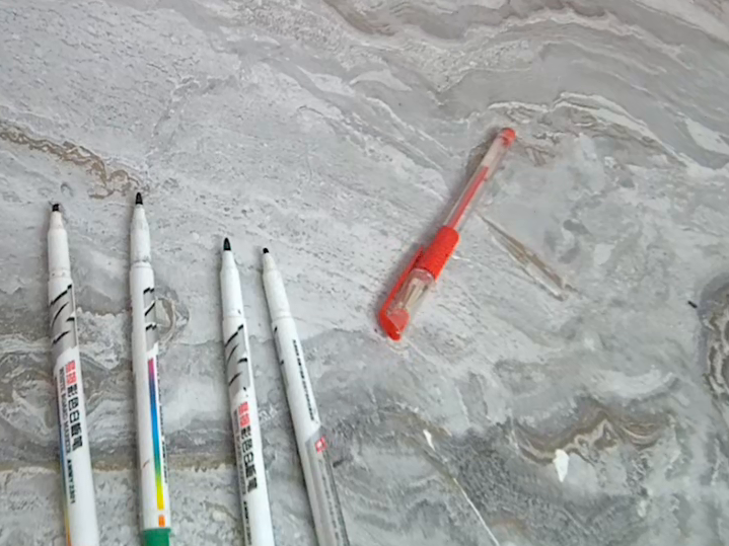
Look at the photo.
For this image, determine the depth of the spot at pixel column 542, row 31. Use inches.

Its depth is about 18.6 in.

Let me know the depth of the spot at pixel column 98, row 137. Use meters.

It's 0.289 m away.

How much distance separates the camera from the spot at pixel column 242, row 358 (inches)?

The depth is 10.6 in.

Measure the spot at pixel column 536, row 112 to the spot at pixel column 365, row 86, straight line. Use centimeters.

~11.0 cm

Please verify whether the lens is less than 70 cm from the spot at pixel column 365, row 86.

Yes

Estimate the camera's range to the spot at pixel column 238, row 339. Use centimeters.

Around 27.2 cm.

